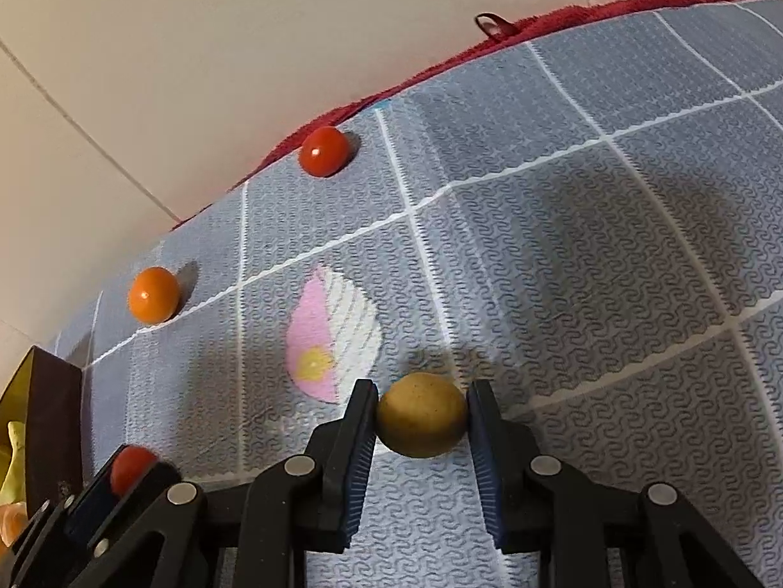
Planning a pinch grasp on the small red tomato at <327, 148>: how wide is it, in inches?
roughly 1.2 inches
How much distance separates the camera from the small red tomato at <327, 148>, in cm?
roughly 21.2 centimeters
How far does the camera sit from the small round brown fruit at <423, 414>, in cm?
roughly 10.5 centimeters
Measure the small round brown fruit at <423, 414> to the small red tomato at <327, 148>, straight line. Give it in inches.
roughly 6.5 inches
